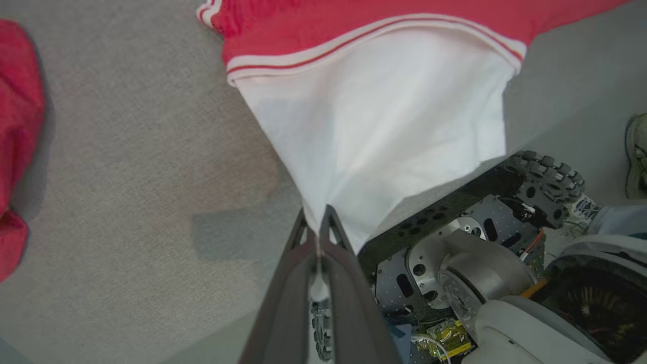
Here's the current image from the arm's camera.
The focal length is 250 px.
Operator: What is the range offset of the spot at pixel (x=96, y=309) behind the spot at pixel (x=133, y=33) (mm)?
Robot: Estimated 31 mm.
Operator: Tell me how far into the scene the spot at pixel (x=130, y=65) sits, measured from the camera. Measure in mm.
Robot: Looks like 165 mm.
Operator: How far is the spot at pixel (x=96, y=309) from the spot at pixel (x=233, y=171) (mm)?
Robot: Roughly 159 mm.
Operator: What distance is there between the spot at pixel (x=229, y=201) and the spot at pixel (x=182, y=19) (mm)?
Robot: I get 136 mm.
